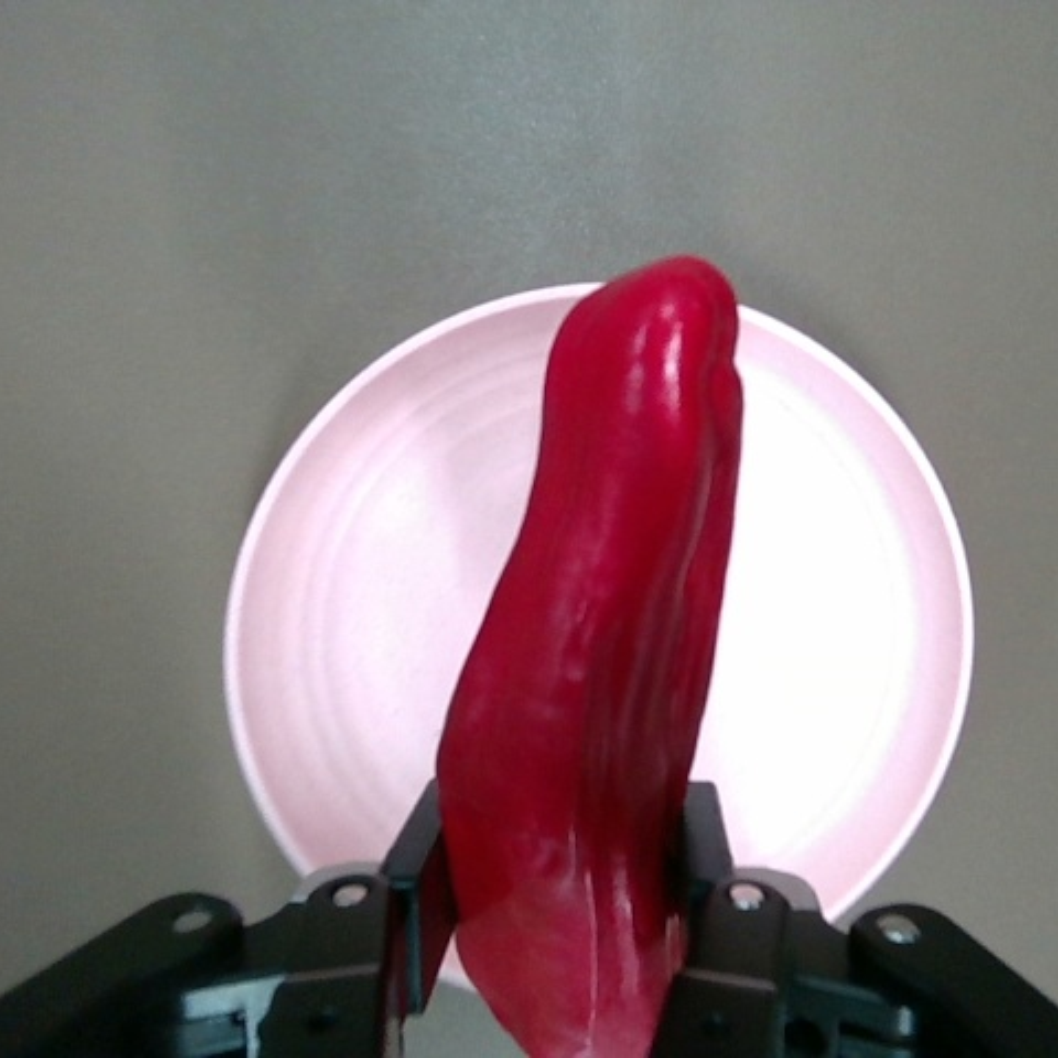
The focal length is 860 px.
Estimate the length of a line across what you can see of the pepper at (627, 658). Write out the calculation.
Physical size ≈ 3.9 cm
Opposite edges: (474, 641), (711, 668)
Apparent size = √((711 − 474)² + (668 − 641)²) = 239 px
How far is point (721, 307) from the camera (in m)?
0.116
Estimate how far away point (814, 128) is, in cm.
23.4
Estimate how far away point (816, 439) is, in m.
0.236
